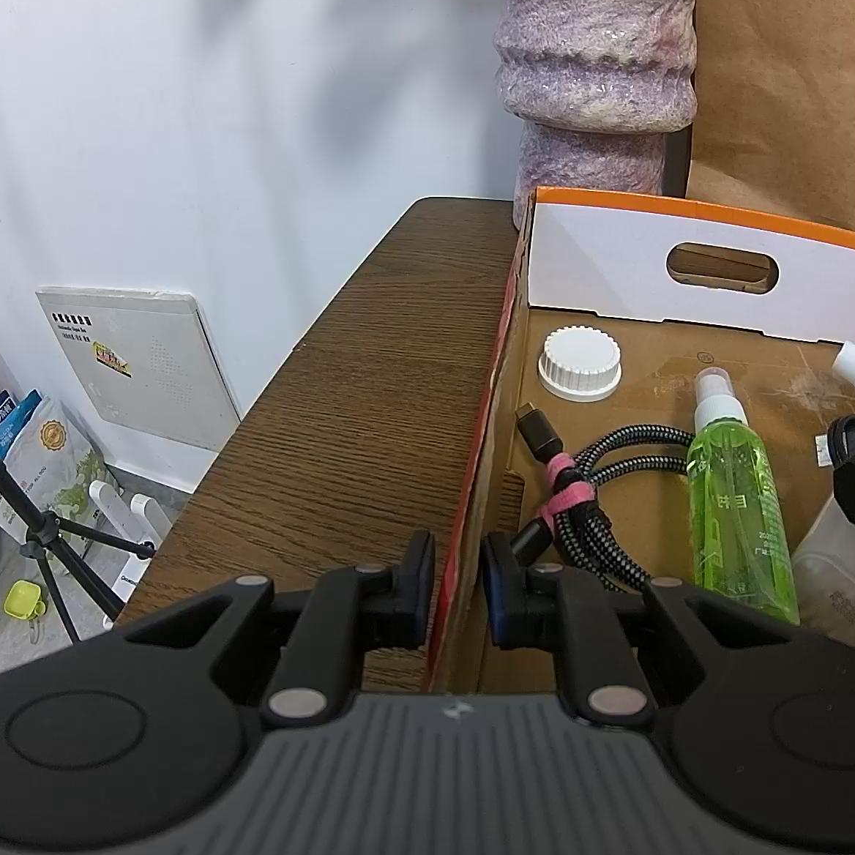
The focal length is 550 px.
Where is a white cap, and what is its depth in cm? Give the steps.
Location: (578, 364)
Edges: (538, 363), (620, 363)
Apparent size = 620 - 538 = 82 px
True size ≈ 3.8 cm
Depth = focal length · true size / apparent size = 550 · 3.8 / 82 = 25.5 cm
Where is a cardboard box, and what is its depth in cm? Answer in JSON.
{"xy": [602, 255], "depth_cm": 27.8}
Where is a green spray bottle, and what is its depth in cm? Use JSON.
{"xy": [737, 523], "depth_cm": 16.2}
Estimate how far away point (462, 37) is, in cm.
36.5
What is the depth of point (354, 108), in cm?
43.1
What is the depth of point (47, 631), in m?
0.878
